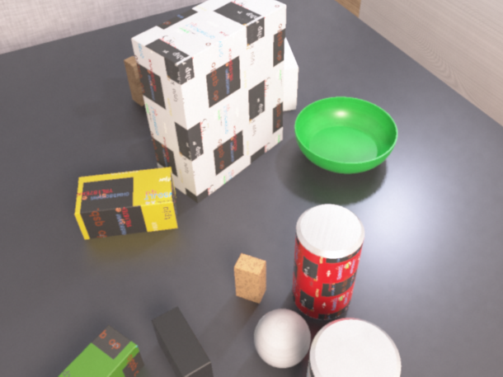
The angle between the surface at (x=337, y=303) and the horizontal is 90°.
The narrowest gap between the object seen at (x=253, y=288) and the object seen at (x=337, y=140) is 18.5 cm.
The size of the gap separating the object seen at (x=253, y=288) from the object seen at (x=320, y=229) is 3.0 cm.
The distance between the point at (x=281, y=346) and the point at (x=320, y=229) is 11.6 cm.
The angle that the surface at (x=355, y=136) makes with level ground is 0°.
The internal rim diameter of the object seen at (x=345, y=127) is 13.8 cm.
